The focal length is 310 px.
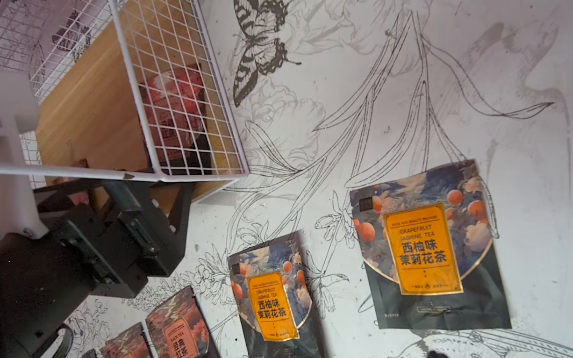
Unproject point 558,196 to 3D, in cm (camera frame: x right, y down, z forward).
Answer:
(14.3, 0.9, 15.1)

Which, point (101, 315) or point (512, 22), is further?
point (101, 315)

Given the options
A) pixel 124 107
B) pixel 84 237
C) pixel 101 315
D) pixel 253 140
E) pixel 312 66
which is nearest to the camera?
pixel 84 237

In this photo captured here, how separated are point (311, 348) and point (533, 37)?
0.759 feet

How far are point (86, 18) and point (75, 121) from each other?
0.358 ft

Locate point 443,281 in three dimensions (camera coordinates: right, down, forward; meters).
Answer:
(0.095, 0.058, 0.179)

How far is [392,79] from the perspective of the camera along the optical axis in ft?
0.654

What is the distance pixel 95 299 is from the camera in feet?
1.310

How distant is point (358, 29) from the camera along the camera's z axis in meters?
0.211

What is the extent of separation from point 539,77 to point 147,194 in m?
0.230

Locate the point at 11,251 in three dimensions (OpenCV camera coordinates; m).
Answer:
(-0.140, 0.036, 0.176)

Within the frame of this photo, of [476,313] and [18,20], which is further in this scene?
[18,20]

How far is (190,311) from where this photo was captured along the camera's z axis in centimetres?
30.5

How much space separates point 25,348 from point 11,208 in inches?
2.69

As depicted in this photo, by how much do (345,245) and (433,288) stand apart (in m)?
0.062

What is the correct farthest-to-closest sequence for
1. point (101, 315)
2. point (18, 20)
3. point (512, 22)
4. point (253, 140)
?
point (18, 20) > point (101, 315) > point (253, 140) > point (512, 22)

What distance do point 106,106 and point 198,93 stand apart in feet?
0.445

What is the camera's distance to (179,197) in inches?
8.75

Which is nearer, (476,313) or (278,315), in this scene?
(476,313)

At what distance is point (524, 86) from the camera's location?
0.525 feet

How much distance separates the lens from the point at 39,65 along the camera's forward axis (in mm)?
449

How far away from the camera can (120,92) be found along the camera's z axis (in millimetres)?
336

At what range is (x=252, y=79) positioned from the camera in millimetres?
260
